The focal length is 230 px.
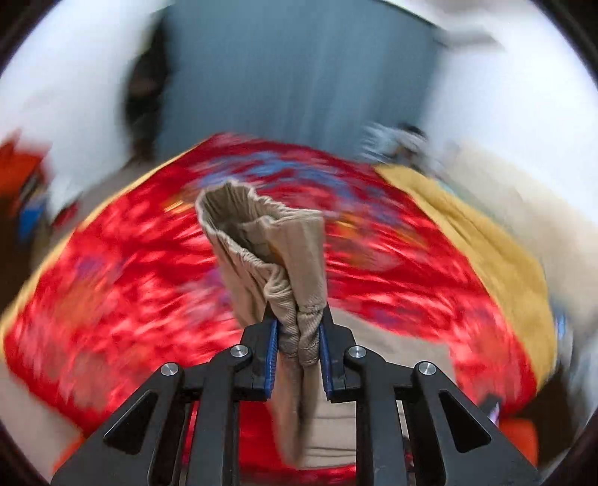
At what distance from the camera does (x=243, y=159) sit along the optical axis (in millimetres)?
1090

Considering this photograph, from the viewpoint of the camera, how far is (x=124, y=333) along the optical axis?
0.27m

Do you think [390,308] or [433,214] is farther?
[433,214]

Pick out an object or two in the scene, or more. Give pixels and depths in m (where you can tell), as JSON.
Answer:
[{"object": "grey-blue curtain", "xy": [299, 75], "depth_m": 1.984}, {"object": "glossy red bedspread", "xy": [111, 283], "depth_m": 0.327}, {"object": "beige pants", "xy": [276, 261]}, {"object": "mustard blanket", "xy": [486, 239], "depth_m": 0.856}]

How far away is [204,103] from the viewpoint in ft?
6.92

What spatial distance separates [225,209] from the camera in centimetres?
12.4

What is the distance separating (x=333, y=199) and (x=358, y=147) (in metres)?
1.86

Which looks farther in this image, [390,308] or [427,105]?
[427,105]

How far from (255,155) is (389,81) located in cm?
207.8

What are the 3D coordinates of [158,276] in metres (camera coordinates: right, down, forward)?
(-0.265, 0.058, 0.381)

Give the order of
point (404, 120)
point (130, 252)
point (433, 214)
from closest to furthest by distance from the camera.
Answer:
point (130, 252)
point (433, 214)
point (404, 120)

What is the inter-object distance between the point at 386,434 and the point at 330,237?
62.1 cm

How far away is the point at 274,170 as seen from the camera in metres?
1.03

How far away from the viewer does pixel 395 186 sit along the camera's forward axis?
4.532 feet

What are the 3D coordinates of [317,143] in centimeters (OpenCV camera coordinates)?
(23.0, -116.2, 241.2)

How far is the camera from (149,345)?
10.65 inches

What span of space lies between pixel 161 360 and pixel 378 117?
9.291ft

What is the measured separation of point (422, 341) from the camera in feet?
1.29
